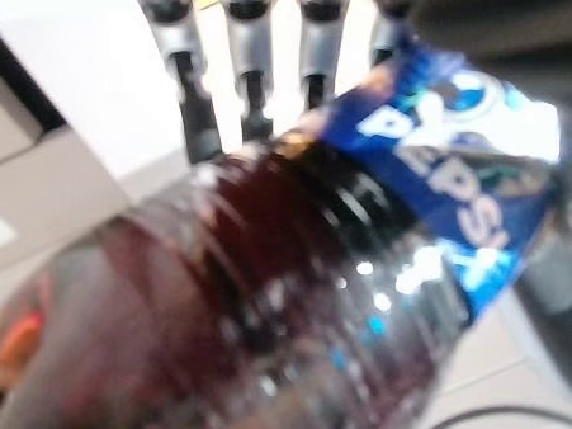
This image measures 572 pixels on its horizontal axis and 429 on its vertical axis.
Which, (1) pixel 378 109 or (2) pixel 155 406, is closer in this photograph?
(2) pixel 155 406

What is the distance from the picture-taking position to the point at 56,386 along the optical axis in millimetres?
59

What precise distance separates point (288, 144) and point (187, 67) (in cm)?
5.1

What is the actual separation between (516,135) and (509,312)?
12.8 cm

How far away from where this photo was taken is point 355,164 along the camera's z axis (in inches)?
3.23

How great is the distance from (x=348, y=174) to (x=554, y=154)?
4.9 centimetres

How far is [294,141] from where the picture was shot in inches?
3.27

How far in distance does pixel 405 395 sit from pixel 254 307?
3.6 cm

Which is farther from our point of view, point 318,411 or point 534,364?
point 534,364

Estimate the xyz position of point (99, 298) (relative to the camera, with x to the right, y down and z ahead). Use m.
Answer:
(-0.029, 0.013, 0.064)

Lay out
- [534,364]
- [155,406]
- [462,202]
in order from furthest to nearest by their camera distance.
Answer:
[534,364]
[462,202]
[155,406]

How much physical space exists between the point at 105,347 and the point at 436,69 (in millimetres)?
90

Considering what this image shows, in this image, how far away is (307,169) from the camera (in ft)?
0.255

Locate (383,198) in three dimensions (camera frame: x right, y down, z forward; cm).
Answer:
(2.0, -0.3, 8.0)

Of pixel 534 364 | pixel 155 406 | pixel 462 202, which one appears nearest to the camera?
pixel 155 406

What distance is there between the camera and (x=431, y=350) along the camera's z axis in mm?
78

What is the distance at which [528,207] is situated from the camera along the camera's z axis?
0.279ft

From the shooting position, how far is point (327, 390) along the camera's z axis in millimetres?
67

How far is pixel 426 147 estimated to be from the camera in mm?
87

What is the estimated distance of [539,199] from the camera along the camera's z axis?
8.6cm

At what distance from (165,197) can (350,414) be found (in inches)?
2.01

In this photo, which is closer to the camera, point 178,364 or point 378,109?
point 178,364

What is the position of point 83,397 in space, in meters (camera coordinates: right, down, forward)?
(-0.029, 0.026, 0.058)
